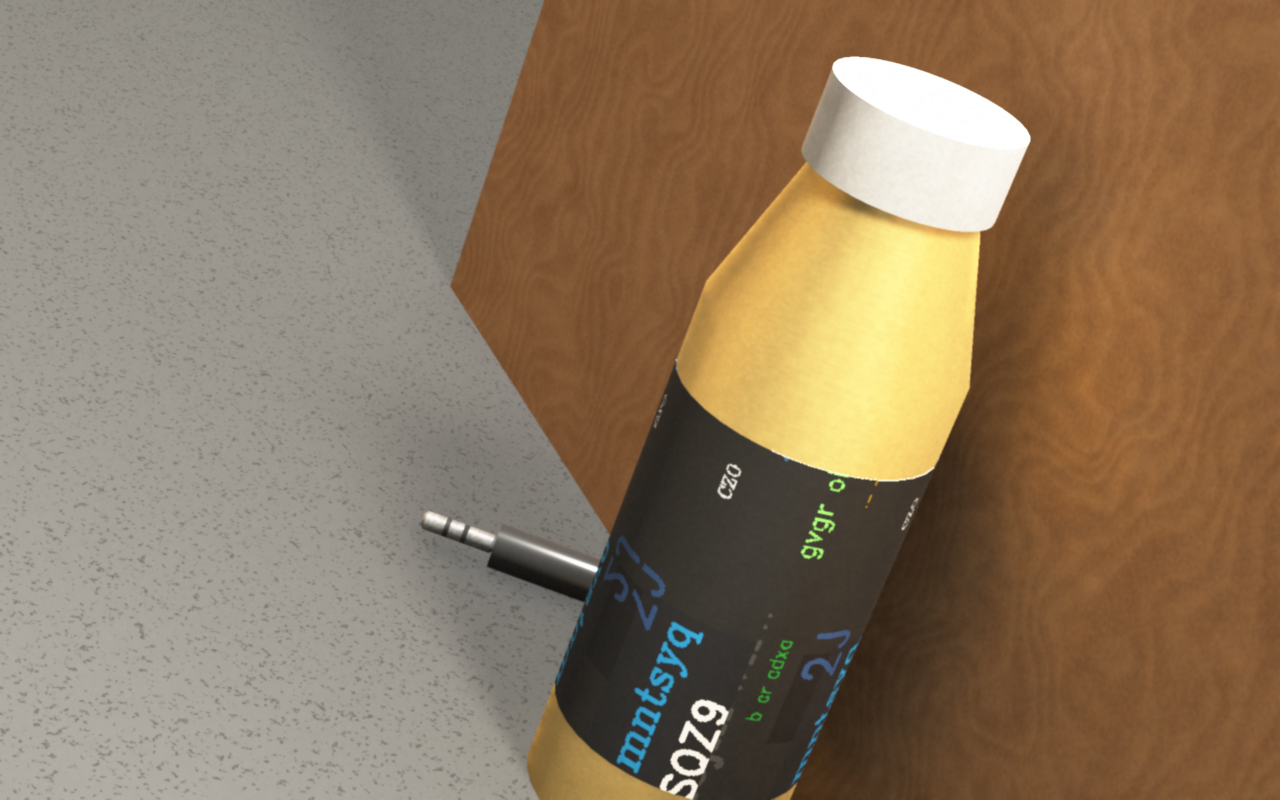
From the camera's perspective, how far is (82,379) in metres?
0.454

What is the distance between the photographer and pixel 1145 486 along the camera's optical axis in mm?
331

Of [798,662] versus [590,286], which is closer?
[798,662]

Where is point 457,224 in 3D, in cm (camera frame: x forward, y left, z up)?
(58.7, 4.5, 4.3)

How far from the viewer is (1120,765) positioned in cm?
32.9

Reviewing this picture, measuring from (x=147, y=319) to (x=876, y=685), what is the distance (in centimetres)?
18.2

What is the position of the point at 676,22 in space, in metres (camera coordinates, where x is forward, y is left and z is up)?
(0.468, -0.007, 0.074)

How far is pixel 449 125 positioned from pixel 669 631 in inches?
12.41

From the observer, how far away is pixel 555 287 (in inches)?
19.79

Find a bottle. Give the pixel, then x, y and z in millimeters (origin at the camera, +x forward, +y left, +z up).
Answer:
[785,455], at (344, -21, -8)

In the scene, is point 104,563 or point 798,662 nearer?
point 798,662

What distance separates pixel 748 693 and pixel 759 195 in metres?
0.109

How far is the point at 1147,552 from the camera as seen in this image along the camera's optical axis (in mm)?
329

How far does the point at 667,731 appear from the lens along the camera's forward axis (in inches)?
14.31

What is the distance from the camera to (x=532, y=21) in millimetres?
762

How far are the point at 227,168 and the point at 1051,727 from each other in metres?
0.294

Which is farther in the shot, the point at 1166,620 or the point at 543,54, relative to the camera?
the point at 543,54

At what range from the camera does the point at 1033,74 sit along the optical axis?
0.364 metres
